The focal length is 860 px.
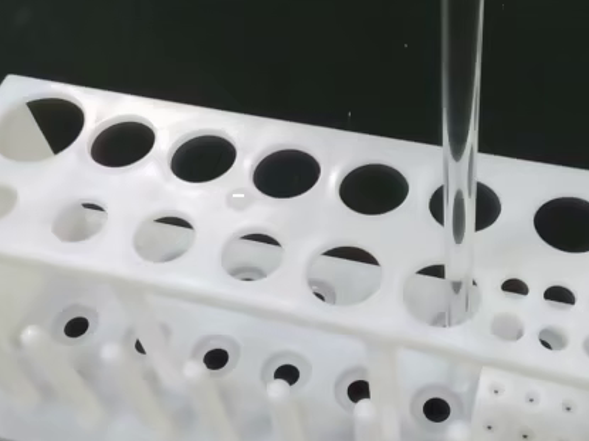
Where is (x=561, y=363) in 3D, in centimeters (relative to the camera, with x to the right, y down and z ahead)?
(7.0, 3.8, 22.7)

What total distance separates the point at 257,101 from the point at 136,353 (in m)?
0.145

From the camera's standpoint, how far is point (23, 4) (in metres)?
0.476

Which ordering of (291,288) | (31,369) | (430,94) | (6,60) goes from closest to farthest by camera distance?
(291,288) → (31,369) → (430,94) → (6,60)

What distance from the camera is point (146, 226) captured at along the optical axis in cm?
27.5

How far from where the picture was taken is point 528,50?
0.417m

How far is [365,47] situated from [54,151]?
6.18 inches

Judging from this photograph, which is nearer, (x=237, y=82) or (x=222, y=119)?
(x=222, y=119)

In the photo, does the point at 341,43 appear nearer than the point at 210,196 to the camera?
No

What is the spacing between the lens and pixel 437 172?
26.9 centimetres

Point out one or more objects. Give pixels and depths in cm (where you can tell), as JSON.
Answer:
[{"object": "rack", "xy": [307, 308], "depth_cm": 24.1}, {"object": "glass rod", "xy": [459, 149]}]

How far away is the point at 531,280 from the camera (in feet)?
0.795

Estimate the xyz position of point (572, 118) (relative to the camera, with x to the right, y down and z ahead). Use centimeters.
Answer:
(12.6, -4.7, 38.9)

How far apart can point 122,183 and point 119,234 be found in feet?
0.067

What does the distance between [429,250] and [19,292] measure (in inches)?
6.49

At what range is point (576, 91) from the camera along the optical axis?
39.8cm

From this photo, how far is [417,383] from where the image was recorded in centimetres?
31.8

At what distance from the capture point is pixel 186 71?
434 millimetres
